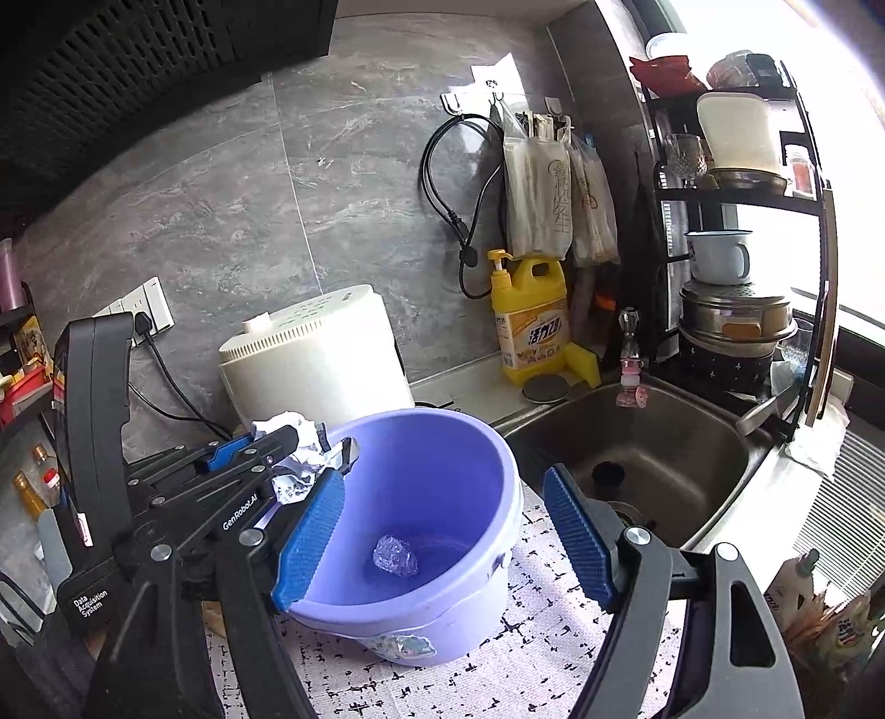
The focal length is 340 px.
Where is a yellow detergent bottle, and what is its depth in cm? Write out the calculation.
Pixel: (530, 305)
Edges: (526, 258), (535, 375)
Span in pixels = sqrt((535 - 526)^2 + (375 - 258)^2) = 117 px
Real span: about 20.7 cm
Depth = focal length * real span / span in pixels = 340 * 20.7 / 117 = 60.2 cm
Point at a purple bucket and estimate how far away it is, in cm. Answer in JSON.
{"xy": [435, 480], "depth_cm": 30.3}
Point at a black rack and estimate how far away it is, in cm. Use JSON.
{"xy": [702, 201], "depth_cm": 36.0}
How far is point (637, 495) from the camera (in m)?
0.491
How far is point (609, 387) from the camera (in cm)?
54.1
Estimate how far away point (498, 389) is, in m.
0.617
